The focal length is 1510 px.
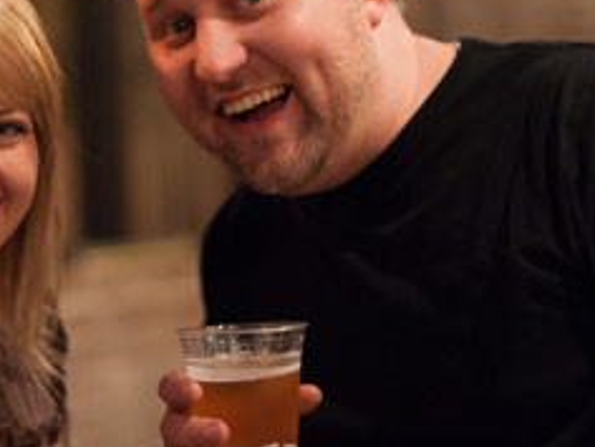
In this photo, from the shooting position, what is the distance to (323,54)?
1624 mm

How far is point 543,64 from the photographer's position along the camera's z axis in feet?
5.60

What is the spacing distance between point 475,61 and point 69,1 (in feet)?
11.5

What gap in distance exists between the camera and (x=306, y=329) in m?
1.74

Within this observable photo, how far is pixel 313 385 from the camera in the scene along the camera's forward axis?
1.73m

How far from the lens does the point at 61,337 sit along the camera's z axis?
203 centimetres

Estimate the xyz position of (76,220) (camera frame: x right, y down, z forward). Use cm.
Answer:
(-74, -1, 502)

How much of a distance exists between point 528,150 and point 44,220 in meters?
0.63

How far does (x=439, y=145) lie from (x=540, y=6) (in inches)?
243

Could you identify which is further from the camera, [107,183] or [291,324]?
[107,183]

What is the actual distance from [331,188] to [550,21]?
20.1ft

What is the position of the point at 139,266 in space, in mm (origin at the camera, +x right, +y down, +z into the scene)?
(-529, 144, 5068)

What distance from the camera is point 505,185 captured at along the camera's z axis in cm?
167

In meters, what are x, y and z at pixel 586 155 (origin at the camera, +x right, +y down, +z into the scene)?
(0.30, -0.07, 1.62)

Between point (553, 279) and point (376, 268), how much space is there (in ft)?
0.65

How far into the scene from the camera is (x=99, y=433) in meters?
4.56

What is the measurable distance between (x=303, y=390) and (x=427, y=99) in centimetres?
36

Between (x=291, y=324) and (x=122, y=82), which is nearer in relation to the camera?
(x=291, y=324)

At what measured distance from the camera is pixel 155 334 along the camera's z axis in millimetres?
5026

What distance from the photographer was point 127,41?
5347 millimetres
